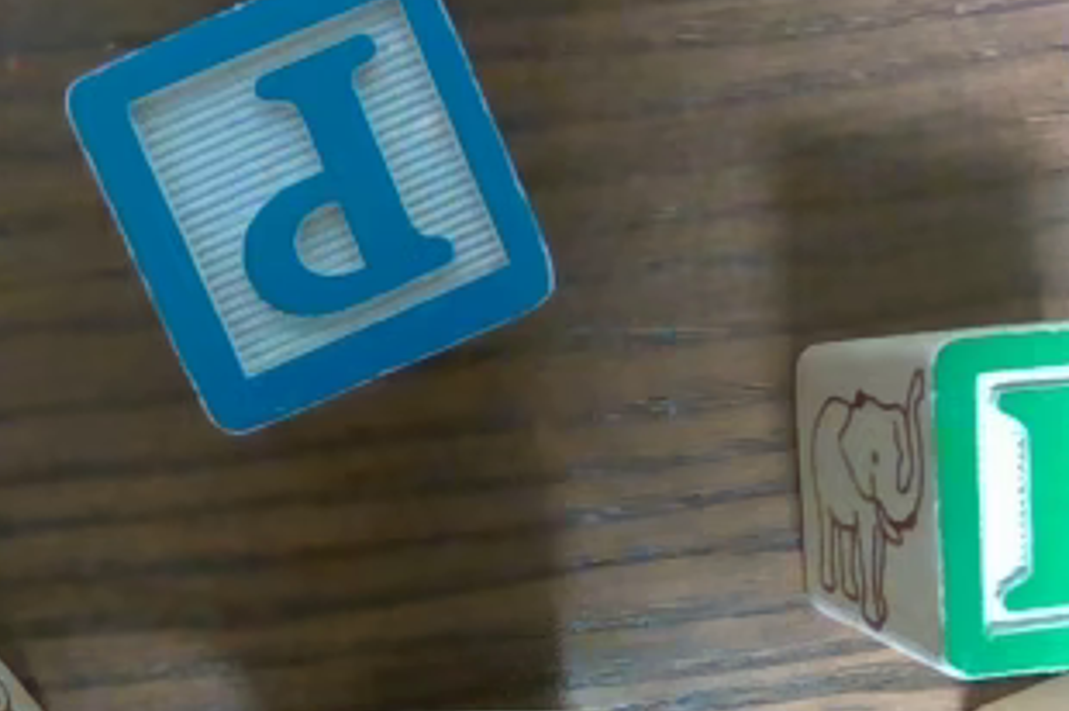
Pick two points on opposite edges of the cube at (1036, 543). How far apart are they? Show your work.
True span ≈ 2.9 cm
Endpoints: (1021, 330), (1046, 667)
Span in pixels = sqrt((1046 - 1021)^2 + (667 - 330)^2) = 338 px
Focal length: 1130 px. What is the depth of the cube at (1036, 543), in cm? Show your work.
Distance = focal length * true span / span in pixels = 1130 * 2.9 / 338 = 9.7 cm
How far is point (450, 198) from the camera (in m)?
0.09
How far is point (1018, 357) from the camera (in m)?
0.09
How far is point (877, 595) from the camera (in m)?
0.11
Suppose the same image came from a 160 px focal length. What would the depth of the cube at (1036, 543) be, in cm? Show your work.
Distance = focal length * true span / span in pixels = 160 * 2.9 / 338 = 1.4 cm
